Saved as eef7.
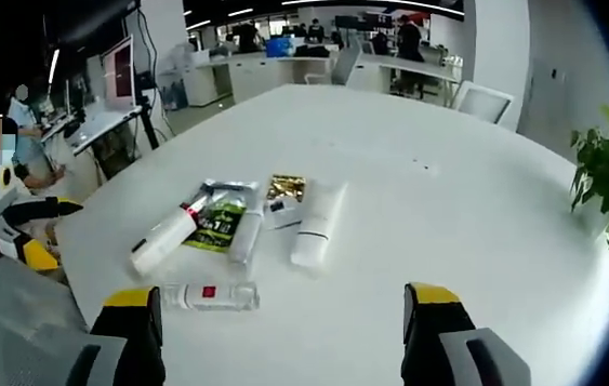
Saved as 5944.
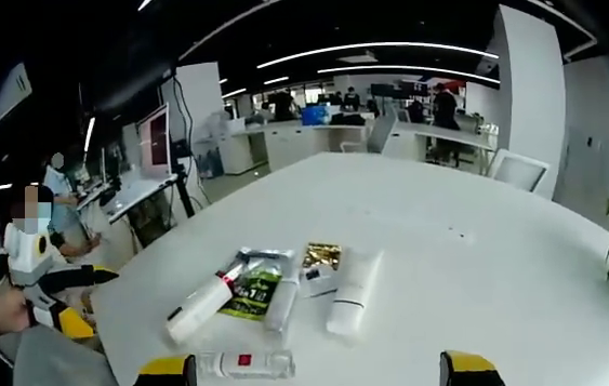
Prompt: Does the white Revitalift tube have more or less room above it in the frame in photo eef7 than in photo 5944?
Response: less

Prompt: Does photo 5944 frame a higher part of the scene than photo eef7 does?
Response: yes

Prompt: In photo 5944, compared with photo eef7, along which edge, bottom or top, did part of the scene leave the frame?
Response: bottom

